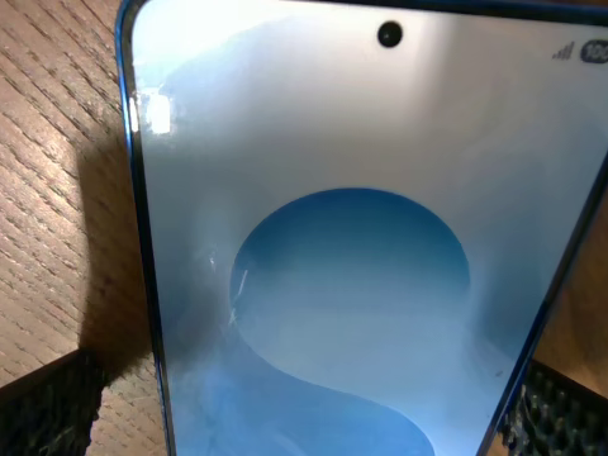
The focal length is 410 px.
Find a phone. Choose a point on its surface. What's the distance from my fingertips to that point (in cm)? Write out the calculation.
Where the fingertips would meet: pixel (298, 374), depth ≈ 9.5 cm
Phone: pixel (376, 141), depth ≈ 6.3 cm
Forward = object depth − fingertip depth = 6.3 − 9.5 = -3.2 cm
Right of the fingertips ≈ 1.2 cm
Down from the fingertips ≈ -4.7 cm
Distance = √(forward² + right² + down²) = √((-3.2)² + 1.2² + (-4.7)²) = 5.8 cm
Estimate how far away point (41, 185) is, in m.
0.075
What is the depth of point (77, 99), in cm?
6.7
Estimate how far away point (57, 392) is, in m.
0.079
